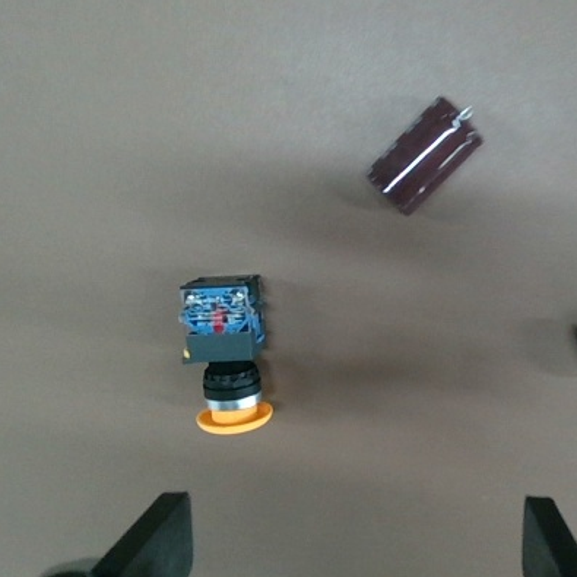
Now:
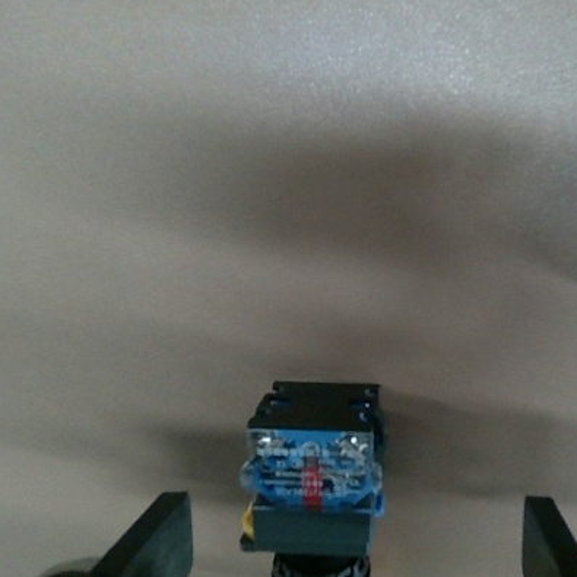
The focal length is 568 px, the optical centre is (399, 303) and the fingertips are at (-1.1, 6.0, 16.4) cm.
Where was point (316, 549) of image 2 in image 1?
[223, 358]
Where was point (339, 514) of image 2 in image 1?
[233, 335]
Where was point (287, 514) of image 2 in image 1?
[205, 337]
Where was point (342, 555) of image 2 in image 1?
[238, 361]
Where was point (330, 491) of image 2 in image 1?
[226, 322]
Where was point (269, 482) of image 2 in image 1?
[194, 319]
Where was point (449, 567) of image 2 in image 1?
[314, 388]
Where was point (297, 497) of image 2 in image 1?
[209, 326]
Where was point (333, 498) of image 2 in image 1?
[229, 325]
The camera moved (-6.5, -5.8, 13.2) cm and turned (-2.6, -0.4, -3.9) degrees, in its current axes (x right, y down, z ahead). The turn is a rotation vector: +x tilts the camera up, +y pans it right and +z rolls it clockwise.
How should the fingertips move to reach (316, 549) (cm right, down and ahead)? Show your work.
In image 1: (223, 358)
Lens distortion: small
With the camera's turn undone = (223, 358) rotated by (2.6, 0.4, 3.9) degrees = (225, 320)
Disparity in y = 320 - 549 = -229 px
Pixels from centre = 320 - 303 = 17 px
Depth = (focal length * move down - pixels from centre * move ahead) / disparity = (568 * (-5.8) - 17 * 13.2) / (-229) = (-3294.4 - 224.4) / (-229) = -3518.8 / (-229) = 15.4 cm
Right of the camera = (x - centre x) * depth / focal length = (316 - 399) * 15.4 / 568 = -2.3 cm
Down from the camera = (y - centre y) * depth / focal length = (549 - 303) * 15.4 / 568 = 6.7 cm
From the fingertips = (right, down, depth) - fingertips = (-2.3, 6.7, 15.4) - (-1.1, 6.0, 16.4) = (-1.2, 0.7, -1.0) cm
Between the fingers? yes
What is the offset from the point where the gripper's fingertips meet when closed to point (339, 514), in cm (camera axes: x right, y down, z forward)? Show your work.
In image 1: (233, 335)
Lens distortion: small
With the camera's turn undone = (233, 335) rotated by (2.6, 0.4, 3.9) degrees = (237, 298)
Disparity in y = 298 - 514 = -216 px
Pixels from centre = 298 - 303 = -5 px
Depth = (focal length * move down - pixels from centre * move ahead) / disparity = (568 * (-5.8) - (-5) * 13.2) / (-216) = (-3294.4 - (-66)) / (-216) = -3228.4 / (-216) = 14.9 cm
Right of the camera = (x - centre x) * depth / focal length = (339 - 399) * 14.9 / 568 = -1.6 cm
Down from the camera = (y - centre y) * depth / focal length = (514 - 303) * 14.9 / 568 = 5.5 cm
From the fingertips = (right, down, depth) - fingertips = (-1.6, 5.5, 14.9) - (-1.1, 6.0, 16.4) = (-0.5, -0.5, -1.5) cm
Between the fingers? yes
